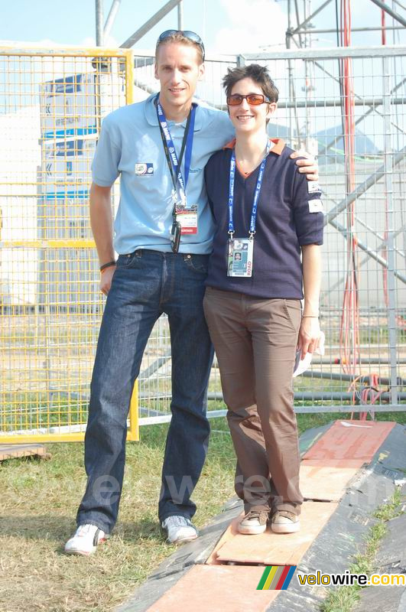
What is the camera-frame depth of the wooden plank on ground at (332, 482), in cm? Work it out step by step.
Edge pixels: (300, 466), (358, 472)
Physical size parallel to the image plane ≈ 31.7 cm
Size in the image = sqrt((358 - 300)^2 + (472 - 466)^2) = 58 px
Focal length ≈ 800 px
Depth = focal length * physical size / size in the image = 800 * 31.7 / 58 = 437.2 cm
